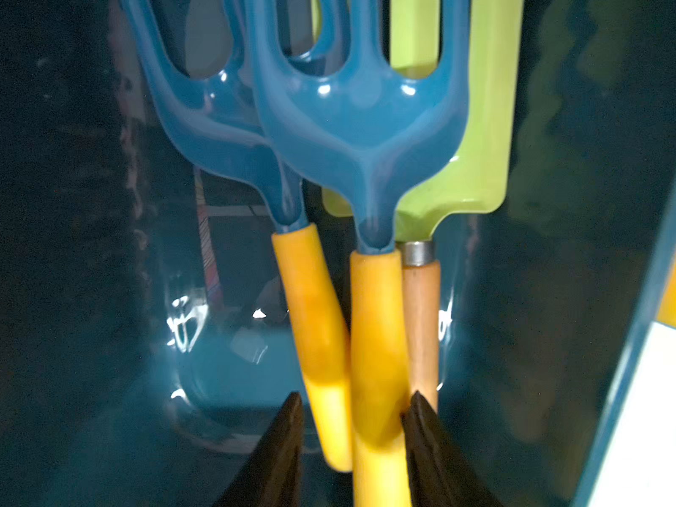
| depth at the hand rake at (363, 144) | 88 millimeters. |
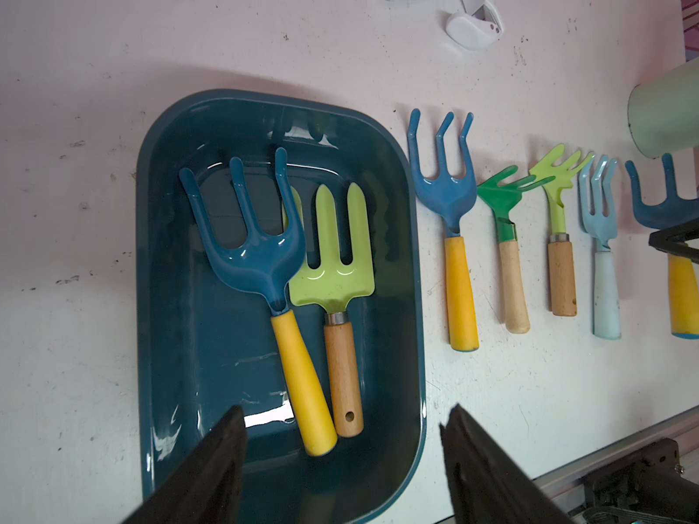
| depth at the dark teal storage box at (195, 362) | 204 millimeters. |
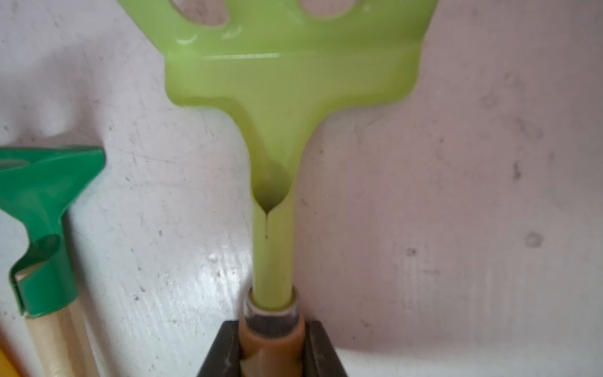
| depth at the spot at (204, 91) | 71 millimeters. |
